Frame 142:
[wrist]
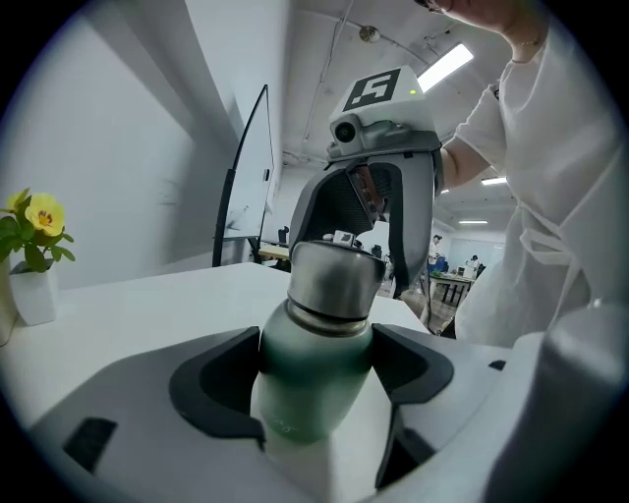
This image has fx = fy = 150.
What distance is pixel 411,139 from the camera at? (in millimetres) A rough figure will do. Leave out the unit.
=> 87
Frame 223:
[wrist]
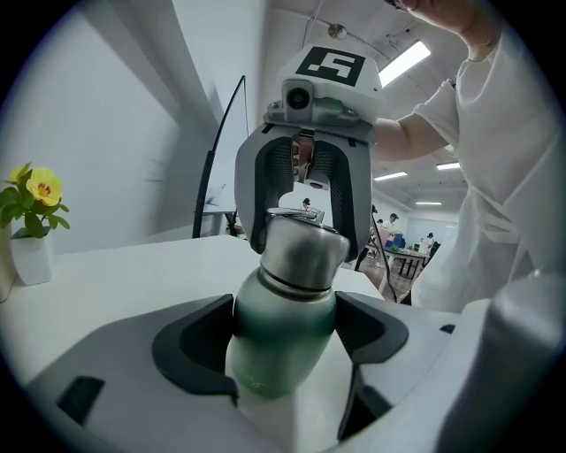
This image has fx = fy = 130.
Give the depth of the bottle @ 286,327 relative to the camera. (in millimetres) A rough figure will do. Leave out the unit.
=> 68
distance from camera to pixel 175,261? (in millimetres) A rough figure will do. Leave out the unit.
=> 252
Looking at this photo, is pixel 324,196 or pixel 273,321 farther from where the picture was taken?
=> pixel 324,196
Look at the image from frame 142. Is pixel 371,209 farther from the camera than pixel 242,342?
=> Yes.
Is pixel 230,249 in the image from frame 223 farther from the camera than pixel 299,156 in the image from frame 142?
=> No.
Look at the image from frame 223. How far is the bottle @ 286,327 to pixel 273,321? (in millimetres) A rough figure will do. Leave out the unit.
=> 8
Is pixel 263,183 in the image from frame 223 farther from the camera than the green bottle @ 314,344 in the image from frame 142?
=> Yes.
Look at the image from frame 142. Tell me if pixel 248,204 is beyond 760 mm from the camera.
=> Yes.
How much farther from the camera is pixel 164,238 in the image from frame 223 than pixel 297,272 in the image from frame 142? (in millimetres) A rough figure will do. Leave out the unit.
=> 686
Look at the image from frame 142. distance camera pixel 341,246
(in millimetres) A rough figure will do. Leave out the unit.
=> 76
